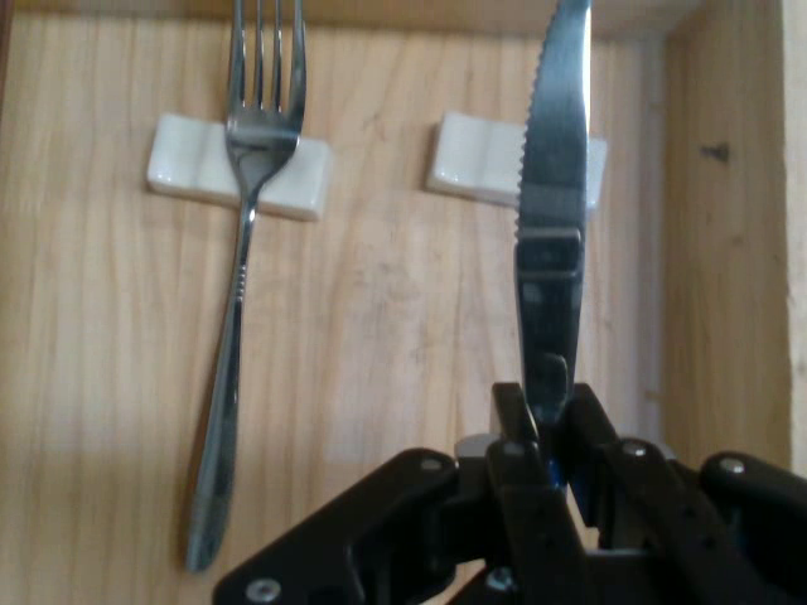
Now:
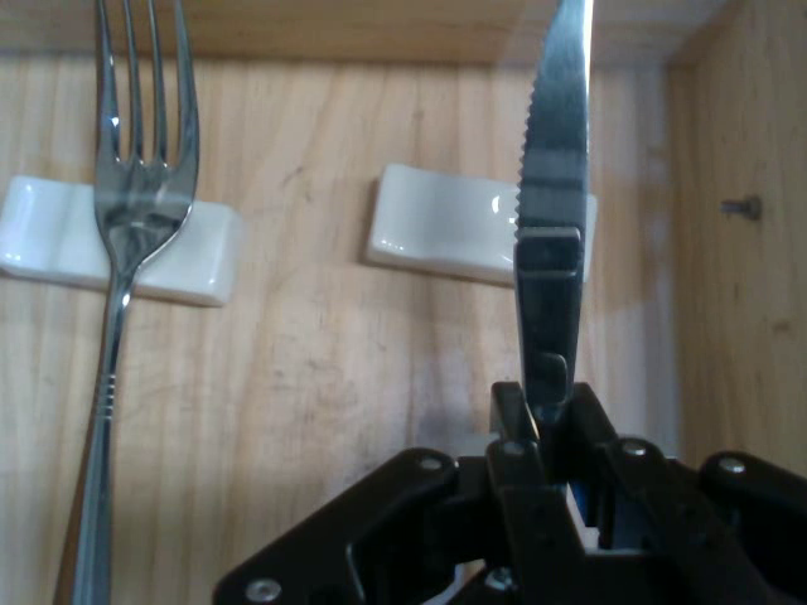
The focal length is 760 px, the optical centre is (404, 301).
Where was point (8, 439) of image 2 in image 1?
[159, 314]
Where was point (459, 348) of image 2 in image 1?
[497, 257]
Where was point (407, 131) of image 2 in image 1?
[461, 87]
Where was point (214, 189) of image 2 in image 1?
[310, 129]
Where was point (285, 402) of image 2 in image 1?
[365, 294]
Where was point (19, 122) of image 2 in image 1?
[158, 72]
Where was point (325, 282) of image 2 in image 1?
[395, 204]
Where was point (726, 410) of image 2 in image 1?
[697, 305]
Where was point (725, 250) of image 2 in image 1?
[703, 185]
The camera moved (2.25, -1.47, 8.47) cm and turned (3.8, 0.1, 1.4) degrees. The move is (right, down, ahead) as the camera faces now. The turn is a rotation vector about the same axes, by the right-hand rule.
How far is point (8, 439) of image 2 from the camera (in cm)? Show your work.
In image 1: (159, 314)
Lens distortion: small
Corrected for the turn = (159, 314) rotated by (-3.8, -0.1, -1.4) degrees = (158, 371)
Disparity in x = 158 - 8 = 150 px
Pixels from centre = 158 - 404 = -246 px
Depth = (focal length × move right - pixels from centre × move ahead) / disparity = (760 × 2.25 - (-246) × 8.47) / 150 = (1710 - (-2083.62)) / 150 = 3793.62 / 150 = 25.3 cm
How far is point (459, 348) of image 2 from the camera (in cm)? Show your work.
In image 1: (497, 257)
Lens distortion: small
Corrected for the turn = (497, 257) rotated by (-3.8, -0.1, -1.4) degrees = (495, 305)
Disparity in y = 305 - 348 = -43 px
Pixels from centre = 305 - 301 = 4 px
Depth = (focal length × move down - pixels from centre × move ahead) / disparity = (760 × (-1.47) - 4 × 8.47) / (-43) = (-1117.2 - 33.88) / (-43) = -1151.08 / (-43) = 26.8 cm
